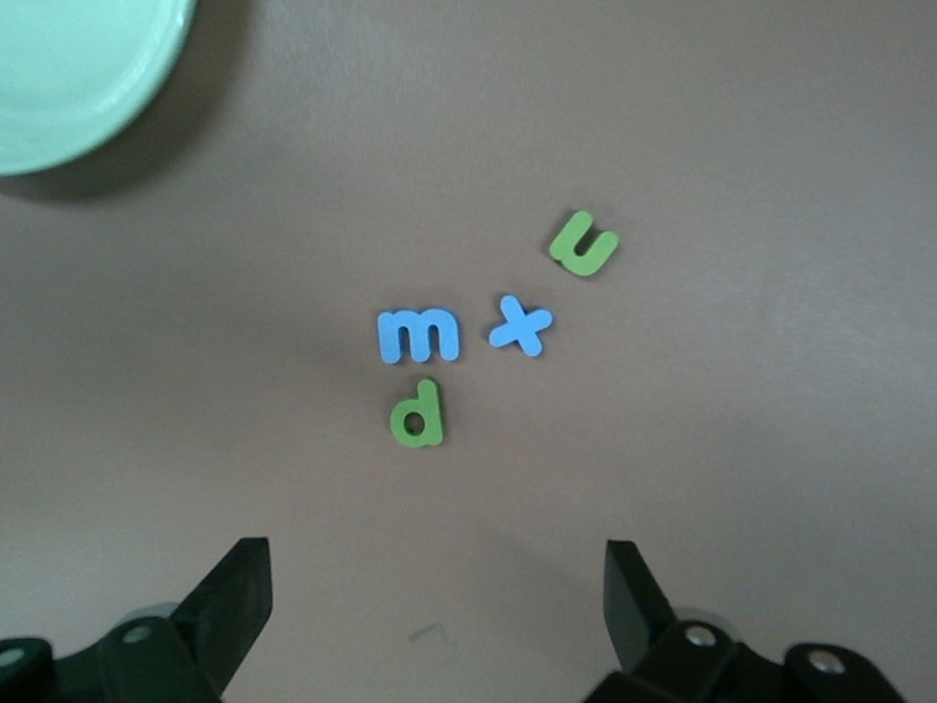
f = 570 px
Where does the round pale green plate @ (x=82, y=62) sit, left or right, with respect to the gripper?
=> Left for the round pale green plate.
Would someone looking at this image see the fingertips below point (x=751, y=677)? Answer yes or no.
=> No.
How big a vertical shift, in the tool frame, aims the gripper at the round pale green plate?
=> About 18.4 centimetres up.
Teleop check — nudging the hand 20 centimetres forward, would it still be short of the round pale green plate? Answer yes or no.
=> No
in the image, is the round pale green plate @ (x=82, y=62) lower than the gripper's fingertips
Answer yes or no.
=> No.
